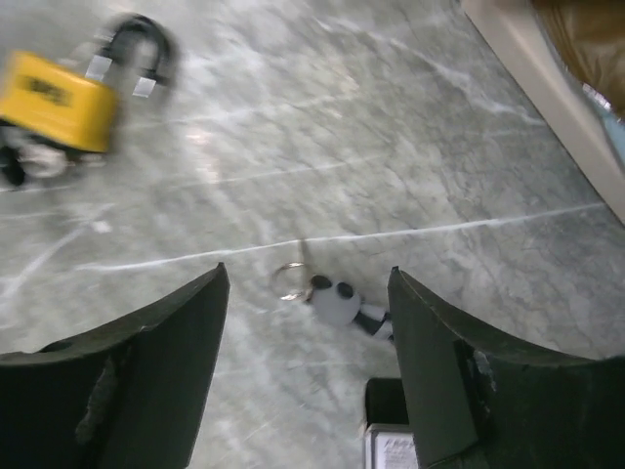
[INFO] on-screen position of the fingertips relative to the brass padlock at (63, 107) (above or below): Below
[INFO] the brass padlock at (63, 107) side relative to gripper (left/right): Left
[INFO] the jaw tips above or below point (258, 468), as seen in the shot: Above
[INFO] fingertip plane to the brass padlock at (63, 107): 0.086 m
